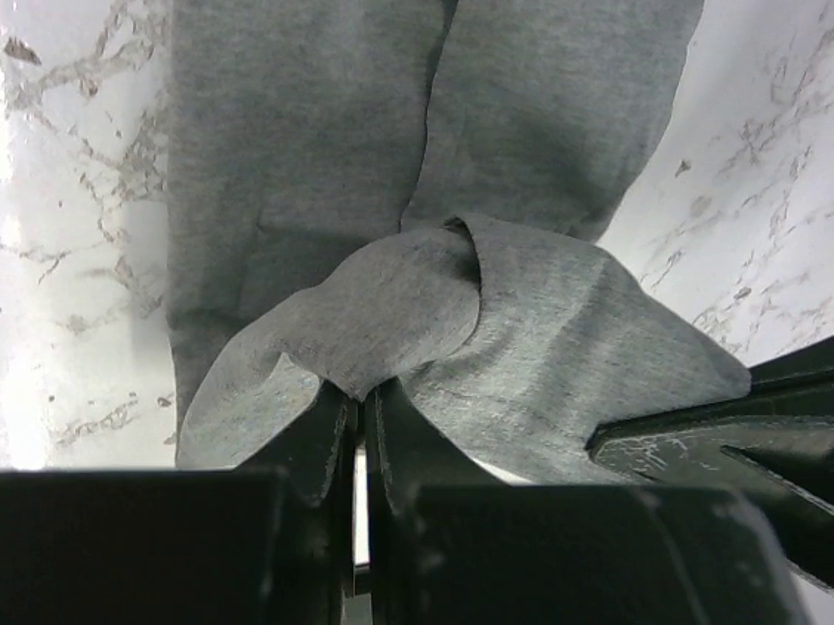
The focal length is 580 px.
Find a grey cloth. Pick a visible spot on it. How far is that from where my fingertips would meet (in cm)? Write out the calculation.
Where the fingertips would meet: pixel (362, 370), depth ≈ 14.9 cm
Grey cloth: pixel (368, 92), depth ≈ 19.9 cm
Forward = object depth − fingertip depth = 19.9 − 14.9 = 5.0 cm
Right of the fingertips ≈ 0.2 cm
Down from the fingertips ≈ -8.9 cm
Distance = √(forward² + right² + down²) = √(5.0² + 0.2² + (-8.9)²) = 10.2 cm
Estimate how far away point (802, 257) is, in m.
0.354
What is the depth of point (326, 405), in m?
0.109
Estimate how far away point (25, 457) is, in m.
0.248
